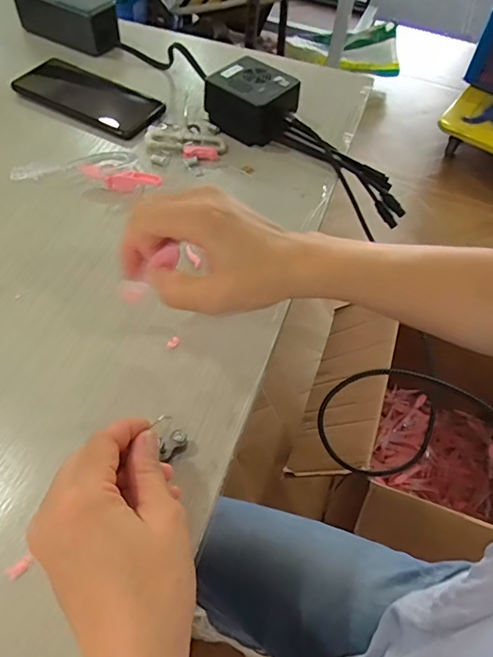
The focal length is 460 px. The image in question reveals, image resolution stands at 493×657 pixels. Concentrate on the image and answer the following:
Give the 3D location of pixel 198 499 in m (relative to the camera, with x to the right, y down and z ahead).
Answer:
(-0.029, 0.105, 0.285)

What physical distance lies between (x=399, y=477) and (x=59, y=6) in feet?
3.227

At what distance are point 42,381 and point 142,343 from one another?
0.074m

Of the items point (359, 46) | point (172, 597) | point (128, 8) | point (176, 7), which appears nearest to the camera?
point (172, 597)

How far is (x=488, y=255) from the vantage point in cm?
30.5

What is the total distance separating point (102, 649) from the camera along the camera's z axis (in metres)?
0.177

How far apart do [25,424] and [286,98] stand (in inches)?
15.93

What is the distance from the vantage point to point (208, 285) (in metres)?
0.265

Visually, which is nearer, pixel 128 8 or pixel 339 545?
pixel 339 545

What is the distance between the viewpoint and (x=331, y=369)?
87.1 centimetres

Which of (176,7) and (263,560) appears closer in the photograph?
(263,560)

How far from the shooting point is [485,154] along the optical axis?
61.91 inches

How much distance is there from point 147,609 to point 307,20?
251.3 cm

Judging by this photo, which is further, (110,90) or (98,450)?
(110,90)

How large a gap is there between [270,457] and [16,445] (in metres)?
0.802

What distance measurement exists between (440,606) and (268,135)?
0.443m

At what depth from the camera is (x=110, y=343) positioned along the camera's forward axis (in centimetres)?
34.5

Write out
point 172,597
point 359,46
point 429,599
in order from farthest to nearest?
point 359,46
point 429,599
point 172,597

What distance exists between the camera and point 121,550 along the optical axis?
190mm

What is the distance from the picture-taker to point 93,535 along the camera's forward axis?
191 millimetres

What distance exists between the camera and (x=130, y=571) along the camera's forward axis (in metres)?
0.187

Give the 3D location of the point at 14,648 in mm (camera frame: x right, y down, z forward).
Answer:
(-118, 163, 236)

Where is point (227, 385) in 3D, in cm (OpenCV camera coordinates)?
(-1.3, 4.0, 33.1)
